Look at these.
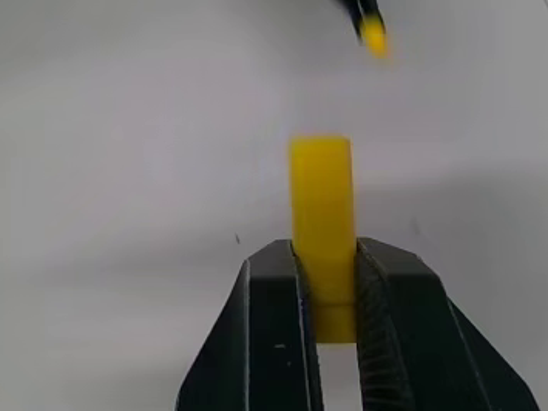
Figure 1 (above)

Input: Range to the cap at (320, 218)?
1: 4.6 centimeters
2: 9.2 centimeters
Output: 2
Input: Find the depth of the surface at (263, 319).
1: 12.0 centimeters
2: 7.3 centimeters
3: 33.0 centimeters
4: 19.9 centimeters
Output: 2
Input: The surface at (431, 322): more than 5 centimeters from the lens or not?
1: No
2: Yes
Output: 2
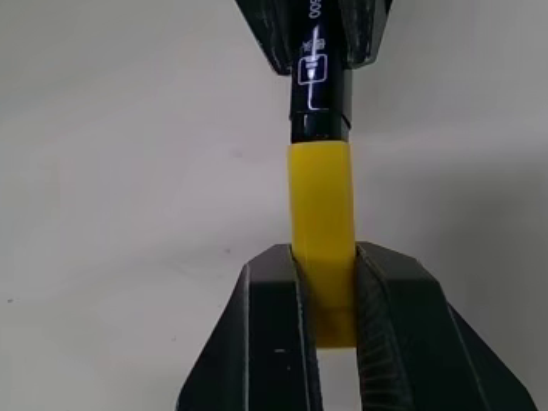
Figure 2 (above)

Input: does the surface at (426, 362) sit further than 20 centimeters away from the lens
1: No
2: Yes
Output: 1
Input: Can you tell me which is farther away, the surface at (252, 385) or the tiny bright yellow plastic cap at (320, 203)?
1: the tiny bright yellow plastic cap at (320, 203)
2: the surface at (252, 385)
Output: 1
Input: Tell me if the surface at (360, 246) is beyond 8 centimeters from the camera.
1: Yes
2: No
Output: 1
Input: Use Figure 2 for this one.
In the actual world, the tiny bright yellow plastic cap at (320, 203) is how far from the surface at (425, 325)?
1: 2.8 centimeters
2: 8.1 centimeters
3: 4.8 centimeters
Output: 1
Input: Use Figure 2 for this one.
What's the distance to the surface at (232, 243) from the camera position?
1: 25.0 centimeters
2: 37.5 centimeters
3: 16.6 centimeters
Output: 3
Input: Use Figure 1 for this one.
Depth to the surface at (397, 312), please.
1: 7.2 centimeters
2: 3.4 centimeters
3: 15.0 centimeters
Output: 1
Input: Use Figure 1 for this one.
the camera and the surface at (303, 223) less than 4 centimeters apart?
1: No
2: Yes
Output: 1
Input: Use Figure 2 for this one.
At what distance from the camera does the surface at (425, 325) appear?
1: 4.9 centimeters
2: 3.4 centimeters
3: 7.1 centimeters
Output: 3
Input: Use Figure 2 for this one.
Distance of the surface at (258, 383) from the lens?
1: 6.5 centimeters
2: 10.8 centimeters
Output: 1
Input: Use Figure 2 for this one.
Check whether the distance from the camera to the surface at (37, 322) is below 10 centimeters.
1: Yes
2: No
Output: 2
